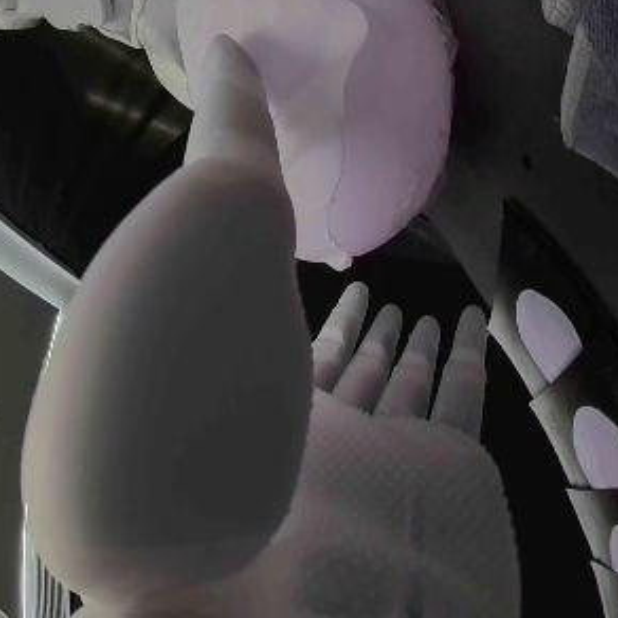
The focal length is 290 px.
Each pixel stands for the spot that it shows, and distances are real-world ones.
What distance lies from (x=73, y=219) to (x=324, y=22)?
163.0cm

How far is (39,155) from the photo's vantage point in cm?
83.3

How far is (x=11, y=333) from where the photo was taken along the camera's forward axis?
907 millimetres

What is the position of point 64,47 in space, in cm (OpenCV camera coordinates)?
(-90.4, -76.6, 61.5)

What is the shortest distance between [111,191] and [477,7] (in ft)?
4.898

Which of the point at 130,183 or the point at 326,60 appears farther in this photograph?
the point at 130,183

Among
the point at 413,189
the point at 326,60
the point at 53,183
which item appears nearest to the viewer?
the point at 326,60

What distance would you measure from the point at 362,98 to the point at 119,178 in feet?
4.617

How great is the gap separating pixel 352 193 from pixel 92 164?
1.403m

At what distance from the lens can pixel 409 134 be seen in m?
0.111

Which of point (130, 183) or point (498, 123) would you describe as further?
point (130, 183)

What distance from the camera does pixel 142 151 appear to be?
1.053 meters

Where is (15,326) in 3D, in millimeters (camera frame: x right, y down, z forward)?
(-1409, 145, 934)

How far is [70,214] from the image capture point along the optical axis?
1102mm

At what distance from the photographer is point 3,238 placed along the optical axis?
2.965 ft

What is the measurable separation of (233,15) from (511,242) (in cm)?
19.6

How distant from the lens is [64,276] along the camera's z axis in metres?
1.277

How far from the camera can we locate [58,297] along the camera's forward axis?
3.980 feet

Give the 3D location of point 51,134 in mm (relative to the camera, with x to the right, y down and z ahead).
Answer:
(-1105, -573, 804)

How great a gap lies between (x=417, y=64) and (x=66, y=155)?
4.778ft

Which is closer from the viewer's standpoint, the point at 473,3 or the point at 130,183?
the point at 473,3

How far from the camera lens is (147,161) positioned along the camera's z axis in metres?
1.094

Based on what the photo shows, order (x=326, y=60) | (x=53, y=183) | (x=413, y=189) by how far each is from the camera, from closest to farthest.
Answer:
(x=326, y=60) < (x=413, y=189) < (x=53, y=183)
